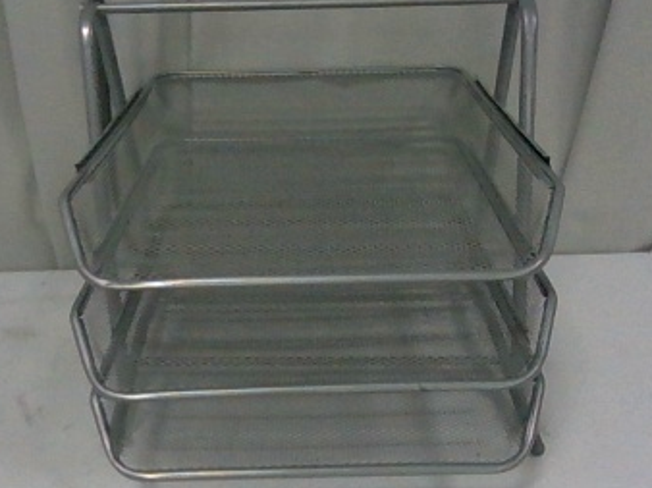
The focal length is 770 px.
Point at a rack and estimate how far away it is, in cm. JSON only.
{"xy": [373, 182], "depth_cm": 68.5}
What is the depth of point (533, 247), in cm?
41.1
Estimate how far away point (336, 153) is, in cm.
67.1
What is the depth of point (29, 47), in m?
0.611
